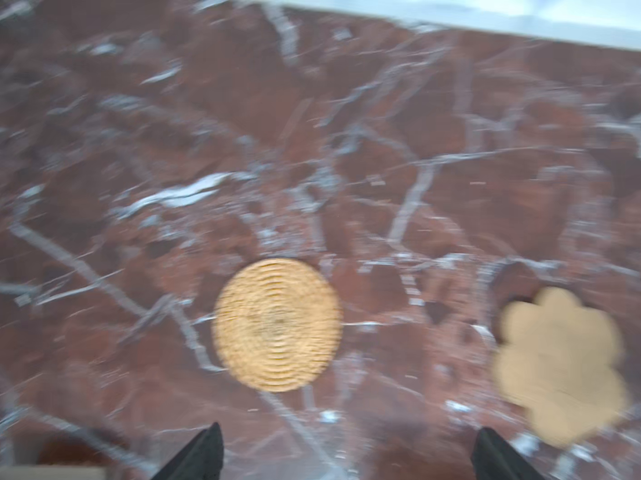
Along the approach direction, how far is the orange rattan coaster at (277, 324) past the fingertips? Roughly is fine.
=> Estimated 16 centimeters.
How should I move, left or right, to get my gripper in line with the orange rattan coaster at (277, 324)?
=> That's left.
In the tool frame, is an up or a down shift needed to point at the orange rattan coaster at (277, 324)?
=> Move down.
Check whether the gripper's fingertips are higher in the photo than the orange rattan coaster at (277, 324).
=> No.
